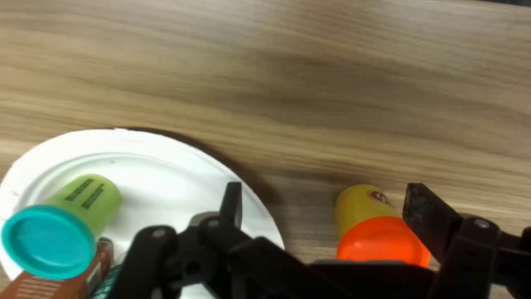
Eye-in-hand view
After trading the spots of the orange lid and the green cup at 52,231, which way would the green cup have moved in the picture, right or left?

Right

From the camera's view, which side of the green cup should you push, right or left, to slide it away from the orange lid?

Right

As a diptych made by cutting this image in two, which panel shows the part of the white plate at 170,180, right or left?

Left

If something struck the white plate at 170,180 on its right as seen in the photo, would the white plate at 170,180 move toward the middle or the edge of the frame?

The edge

